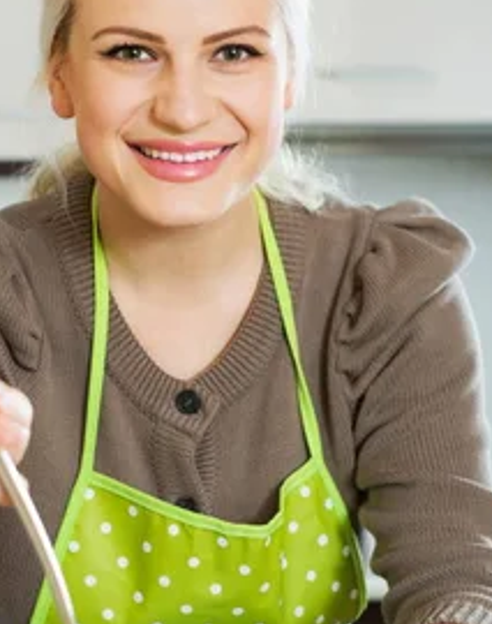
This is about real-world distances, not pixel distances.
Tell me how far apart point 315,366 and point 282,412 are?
5cm

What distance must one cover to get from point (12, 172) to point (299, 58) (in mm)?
1703

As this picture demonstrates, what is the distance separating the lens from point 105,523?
5.07 ft

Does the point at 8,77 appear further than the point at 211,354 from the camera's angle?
Yes

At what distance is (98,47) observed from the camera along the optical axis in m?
1.41

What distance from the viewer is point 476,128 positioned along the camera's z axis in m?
3.13

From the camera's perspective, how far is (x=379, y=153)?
3.40m

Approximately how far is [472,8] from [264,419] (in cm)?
167

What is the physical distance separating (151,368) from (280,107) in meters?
0.24

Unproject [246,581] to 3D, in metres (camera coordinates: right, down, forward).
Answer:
(0.00, 0.21, 1.54)

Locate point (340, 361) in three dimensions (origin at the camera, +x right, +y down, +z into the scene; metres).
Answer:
(0.07, 0.04, 1.55)

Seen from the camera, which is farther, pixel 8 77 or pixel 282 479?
pixel 8 77

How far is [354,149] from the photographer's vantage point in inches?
128

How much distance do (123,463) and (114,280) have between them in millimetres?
151

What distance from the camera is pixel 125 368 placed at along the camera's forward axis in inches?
60.9

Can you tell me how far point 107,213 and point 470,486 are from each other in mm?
372

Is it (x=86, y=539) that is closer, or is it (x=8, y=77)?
(x=86, y=539)

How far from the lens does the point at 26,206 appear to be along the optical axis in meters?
1.64

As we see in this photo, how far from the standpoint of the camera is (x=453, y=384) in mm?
1522

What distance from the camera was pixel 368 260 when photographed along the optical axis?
158 centimetres

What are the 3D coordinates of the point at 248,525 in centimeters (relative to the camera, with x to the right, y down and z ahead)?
(0, 17, 155)
